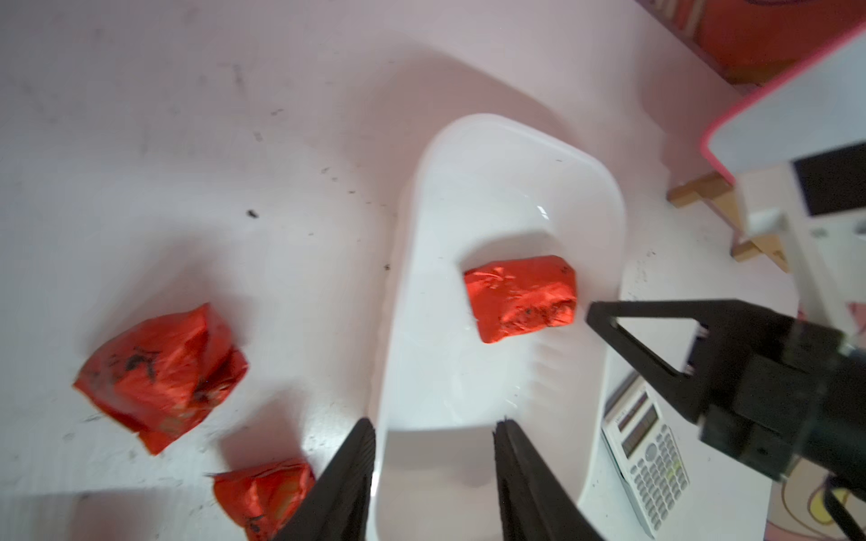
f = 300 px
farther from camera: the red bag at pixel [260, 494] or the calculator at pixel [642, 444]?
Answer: The calculator.
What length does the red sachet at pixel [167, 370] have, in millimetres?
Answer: 69 mm.
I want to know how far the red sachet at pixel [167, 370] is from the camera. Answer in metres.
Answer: 0.13 m.
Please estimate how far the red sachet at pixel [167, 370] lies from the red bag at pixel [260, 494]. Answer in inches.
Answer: 3 in.
